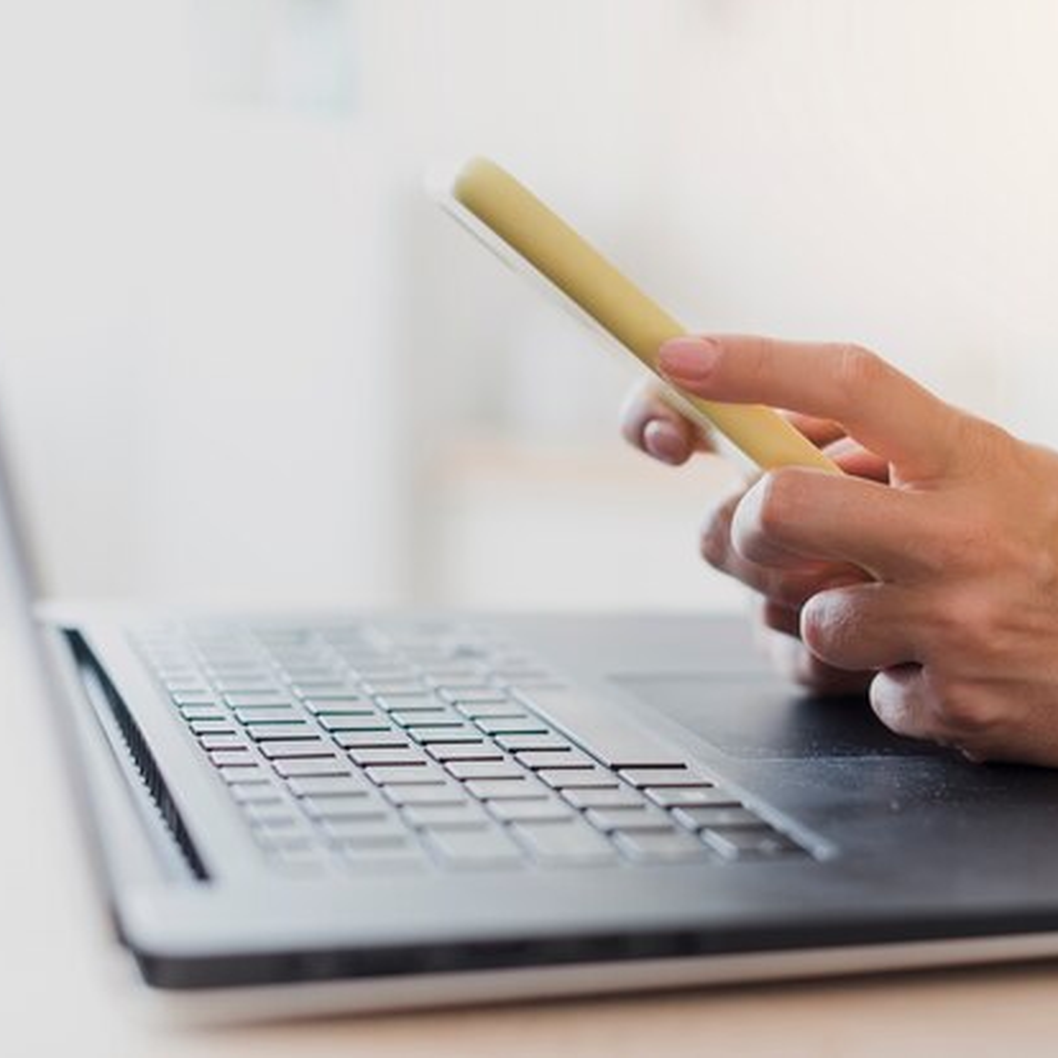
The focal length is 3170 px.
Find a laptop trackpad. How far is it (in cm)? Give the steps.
Pixel: (767, 716)
Edges: (614, 681), (946, 752)
Apparent span = sqrt((946 - 614)^2 + (752 - 681)^2) = 340 px
Real span: about 8.3 cm
Distance = focal length * real span / apparent span = 3170 * 8.3 / 340 = 77.4 cm
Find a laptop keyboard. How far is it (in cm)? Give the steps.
Pixel: (430, 757)
Edges: (144, 660), (803, 849)
Apparent span = sqrt((803 - 144)^2 + (849 - 660)^2) = 686 px
Real span: about 14.3 cm
Distance = focal length * real span / apparent span = 3170 * 14.3 / 686 = 66.1 cm
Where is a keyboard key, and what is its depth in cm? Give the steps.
Pixel: (604, 732)
Edges: (532, 693), (683, 762)
Apparent span = sqrt((683 - 532)^2 + (762 - 693)^2) = 166 px
Real span: about 3.7 cm
Distance = focal length * real span / apparent span = 3170 * 3.7 / 166 = 70.7 cm
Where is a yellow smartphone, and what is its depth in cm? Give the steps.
Pixel: (604, 305)
Edges: (440, 172), (834, 468)
Apparent span = sqrt((834 - 440)^2 + (468 - 172)^2) = 493 px
Real span: about 10.6 cm
Distance = focal length * real span / apparent span = 3170 * 10.6 / 493 = 68.2 cm
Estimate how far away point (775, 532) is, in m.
0.68
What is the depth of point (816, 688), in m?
0.82
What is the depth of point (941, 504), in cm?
69.5
